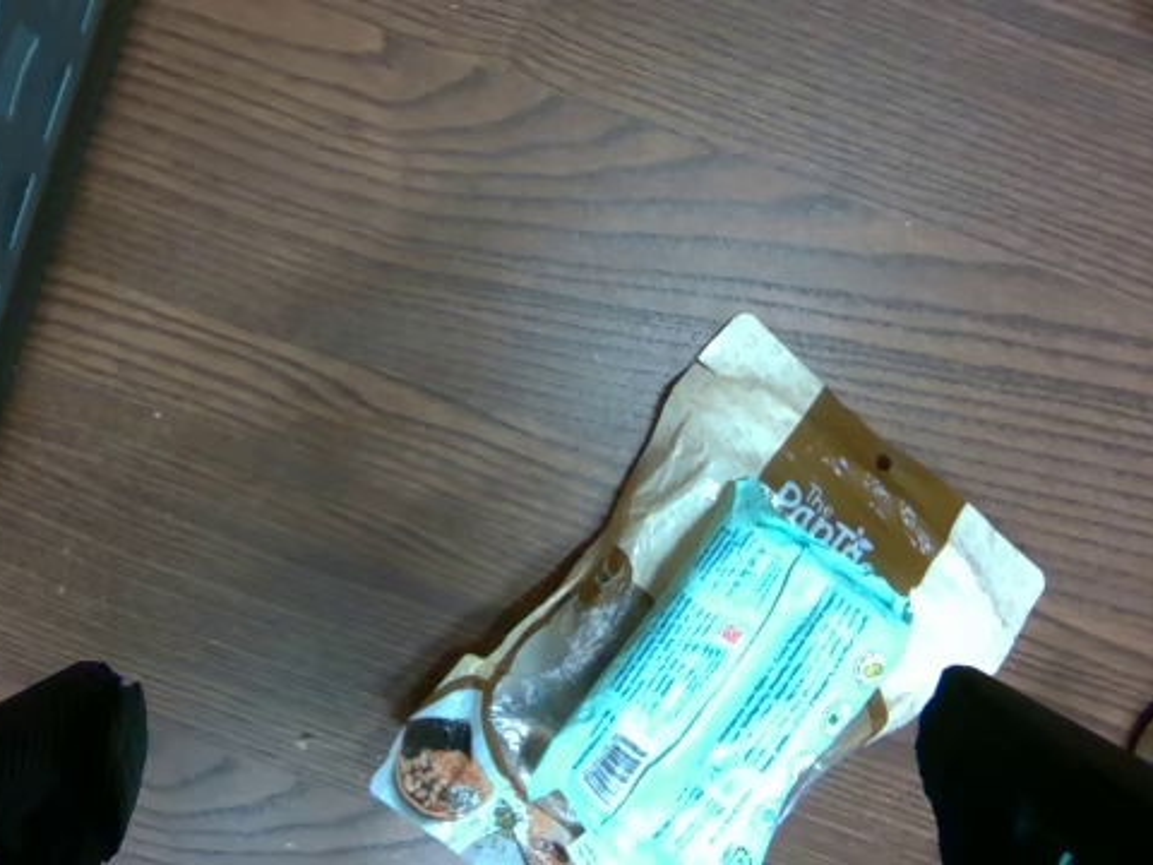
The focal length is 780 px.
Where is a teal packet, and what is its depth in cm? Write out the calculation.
Pixel: (750, 669)
Endpoints: (628, 645), (808, 768)
Size in the image = √((808 − 628)² + (768 − 645)²) = 218 px
Physical size ≈ 6.9 cm
Depth = focal length × physical size ÷ size in the image = 780 × 6.9 ÷ 218 = 24.7 cm
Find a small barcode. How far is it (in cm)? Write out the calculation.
Pixel: (611, 772)
Endpoints: (595, 795), (633, 742)
Size in the image = √((633 − 595)² + (795 − 742)²) = 65 px
Physical size ≈ 2.2 cm
Depth = focal length × physical size ÷ size in the image = 780 × 2.2 ÷ 65 = 26.4 cm
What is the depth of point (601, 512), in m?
0.30
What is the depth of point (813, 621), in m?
0.25
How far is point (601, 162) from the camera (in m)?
0.29
